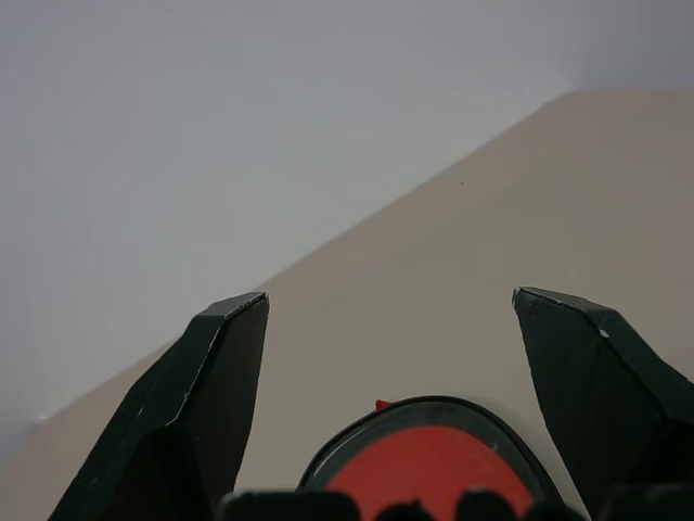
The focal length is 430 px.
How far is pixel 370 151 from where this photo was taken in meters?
0.615

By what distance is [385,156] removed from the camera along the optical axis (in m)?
0.620

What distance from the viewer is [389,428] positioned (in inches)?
10.05

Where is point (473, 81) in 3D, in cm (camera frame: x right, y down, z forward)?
(18.6, -25.1, 59.7)

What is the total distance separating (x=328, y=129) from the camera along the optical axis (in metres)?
0.598

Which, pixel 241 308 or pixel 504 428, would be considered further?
pixel 504 428

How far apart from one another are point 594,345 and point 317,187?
0.572 meters

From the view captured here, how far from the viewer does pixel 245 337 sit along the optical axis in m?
0.083

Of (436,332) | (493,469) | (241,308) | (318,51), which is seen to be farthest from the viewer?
(318,51)

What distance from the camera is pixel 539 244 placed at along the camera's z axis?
0.347 m

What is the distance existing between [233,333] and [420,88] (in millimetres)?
589

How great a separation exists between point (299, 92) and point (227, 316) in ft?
1.816

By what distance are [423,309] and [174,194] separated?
16.35 inches

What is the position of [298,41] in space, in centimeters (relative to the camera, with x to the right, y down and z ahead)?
(-5.5, -28.4, 55.2)

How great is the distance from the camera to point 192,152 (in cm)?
58.8

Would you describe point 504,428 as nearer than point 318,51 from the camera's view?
Yes

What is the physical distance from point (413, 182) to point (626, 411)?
59.3cm

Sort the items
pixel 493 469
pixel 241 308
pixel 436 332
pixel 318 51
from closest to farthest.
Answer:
pixel 241 308 → pixel 493 469 → pixel 436 332 → pixel 318 51

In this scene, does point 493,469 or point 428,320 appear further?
point 428,320

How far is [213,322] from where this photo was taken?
74 millimetres

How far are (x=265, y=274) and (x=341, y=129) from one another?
24.4 cm

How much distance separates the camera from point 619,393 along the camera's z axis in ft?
0.214

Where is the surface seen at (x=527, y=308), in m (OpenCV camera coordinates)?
(0.042, 0.011, 0.097)
